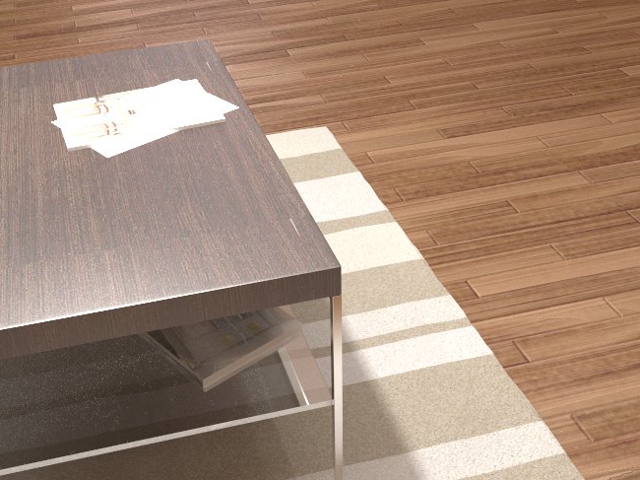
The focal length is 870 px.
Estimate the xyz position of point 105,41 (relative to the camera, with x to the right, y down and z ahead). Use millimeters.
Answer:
(-974, -901, 3918)

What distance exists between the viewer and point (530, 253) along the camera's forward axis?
2395 mm

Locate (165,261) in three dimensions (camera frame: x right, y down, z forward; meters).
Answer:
(-0.25, 0.03, 1.39)

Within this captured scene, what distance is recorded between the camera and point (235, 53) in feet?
12.3

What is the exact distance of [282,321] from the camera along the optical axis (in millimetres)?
1697

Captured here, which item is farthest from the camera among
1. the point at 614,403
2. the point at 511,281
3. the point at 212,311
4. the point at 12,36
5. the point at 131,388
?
the point at 12,36

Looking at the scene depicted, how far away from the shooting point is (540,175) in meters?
2.76

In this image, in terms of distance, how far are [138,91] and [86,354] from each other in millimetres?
643

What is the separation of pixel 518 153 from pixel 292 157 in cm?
73

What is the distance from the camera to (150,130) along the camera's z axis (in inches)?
70.3

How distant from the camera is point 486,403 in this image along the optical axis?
190 centimetres

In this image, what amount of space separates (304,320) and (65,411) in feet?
2.51

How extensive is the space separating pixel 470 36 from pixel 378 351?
2161mm

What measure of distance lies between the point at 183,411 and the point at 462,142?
5.70ft

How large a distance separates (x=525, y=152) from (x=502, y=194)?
0.98 ft

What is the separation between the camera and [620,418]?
1870mm

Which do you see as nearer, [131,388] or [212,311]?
[212,311]

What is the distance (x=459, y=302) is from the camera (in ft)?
7.28

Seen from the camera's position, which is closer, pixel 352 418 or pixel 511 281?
pixel 352 418

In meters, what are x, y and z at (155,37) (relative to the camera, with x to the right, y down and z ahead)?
(-0.75, -0.92, 3.94)

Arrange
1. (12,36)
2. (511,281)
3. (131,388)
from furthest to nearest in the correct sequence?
(12,36)
(511,281)
(131,388)

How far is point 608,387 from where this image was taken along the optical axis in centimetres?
195

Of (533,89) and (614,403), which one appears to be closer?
(614,403)
